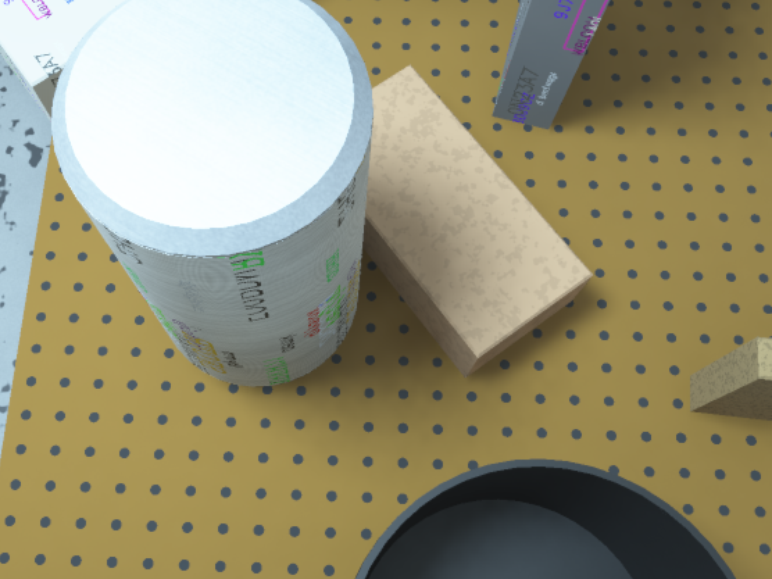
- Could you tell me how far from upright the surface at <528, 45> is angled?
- 0 degrees
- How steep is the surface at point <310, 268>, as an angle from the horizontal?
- 90 degrees
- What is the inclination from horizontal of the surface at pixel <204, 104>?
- 0 degrees
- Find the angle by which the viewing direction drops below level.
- 70 degrees
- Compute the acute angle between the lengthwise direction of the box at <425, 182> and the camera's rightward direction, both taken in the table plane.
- 53 degrees
